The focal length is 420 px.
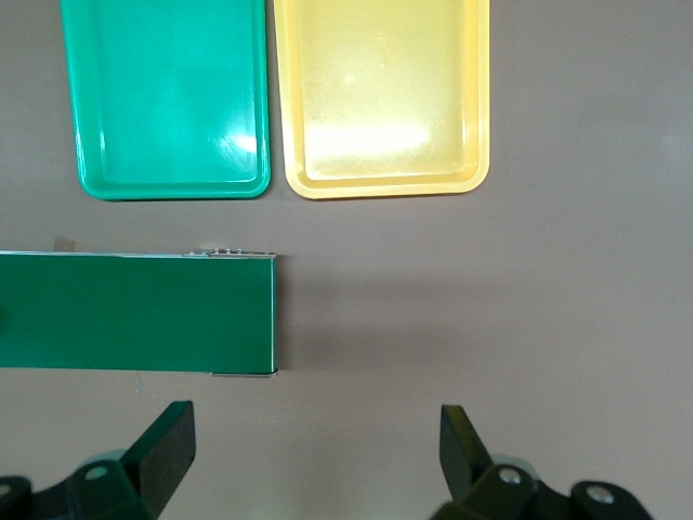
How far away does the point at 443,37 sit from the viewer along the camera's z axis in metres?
0.542

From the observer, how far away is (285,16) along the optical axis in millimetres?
521

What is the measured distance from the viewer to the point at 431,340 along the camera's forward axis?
59.9 cm

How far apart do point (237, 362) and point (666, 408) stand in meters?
0.624

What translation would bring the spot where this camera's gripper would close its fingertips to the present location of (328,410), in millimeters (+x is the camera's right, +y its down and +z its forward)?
(-19, 158, 451)

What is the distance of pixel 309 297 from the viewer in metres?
0.591

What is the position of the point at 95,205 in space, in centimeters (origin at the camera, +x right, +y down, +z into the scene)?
(-35.0, -7.8, 57.4)

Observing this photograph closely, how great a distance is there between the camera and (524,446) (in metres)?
0.623

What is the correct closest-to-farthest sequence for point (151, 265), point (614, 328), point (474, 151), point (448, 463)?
point (448, 463) < point (151, 265) < point (474, 151) < point (614, 328)

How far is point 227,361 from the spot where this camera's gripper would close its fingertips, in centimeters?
40.5

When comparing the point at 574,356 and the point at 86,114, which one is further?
the point at 574,356

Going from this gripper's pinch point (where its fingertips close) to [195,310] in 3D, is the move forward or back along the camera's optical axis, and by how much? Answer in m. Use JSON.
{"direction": "forward", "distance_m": 0.363}

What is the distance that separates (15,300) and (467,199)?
0.598 meters

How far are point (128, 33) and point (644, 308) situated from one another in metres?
0.801

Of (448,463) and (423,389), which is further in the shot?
(423,389)

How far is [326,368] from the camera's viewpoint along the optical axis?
0.606m

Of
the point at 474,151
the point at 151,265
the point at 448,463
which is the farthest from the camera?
the point at 474,151

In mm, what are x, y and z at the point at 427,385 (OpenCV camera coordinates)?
(113, 179, 609)

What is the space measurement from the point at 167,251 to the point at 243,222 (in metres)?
0.115

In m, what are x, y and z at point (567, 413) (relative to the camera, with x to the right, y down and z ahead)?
(0.324, 0.224, 0.615)

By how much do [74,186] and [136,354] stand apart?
0.816 feet

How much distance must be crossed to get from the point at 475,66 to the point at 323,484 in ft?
2.069

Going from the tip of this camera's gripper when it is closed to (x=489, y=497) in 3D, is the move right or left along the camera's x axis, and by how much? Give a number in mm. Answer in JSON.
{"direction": "right", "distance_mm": 44}

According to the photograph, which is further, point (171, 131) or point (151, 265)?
point (171, 131)

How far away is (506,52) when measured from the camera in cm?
54.4

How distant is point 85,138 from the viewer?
0.547 m

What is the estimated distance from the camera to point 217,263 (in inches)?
20.45
